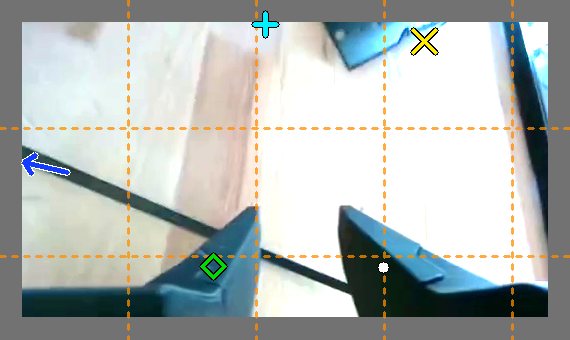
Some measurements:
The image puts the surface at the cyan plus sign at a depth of 184 mm.
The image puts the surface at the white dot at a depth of 74 mm.
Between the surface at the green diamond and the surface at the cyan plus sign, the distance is 159 mm.
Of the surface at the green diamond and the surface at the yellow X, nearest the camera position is the surface at the green diamond.
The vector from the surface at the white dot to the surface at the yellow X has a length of 288 mm.
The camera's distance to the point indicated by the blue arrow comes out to 102 mm.
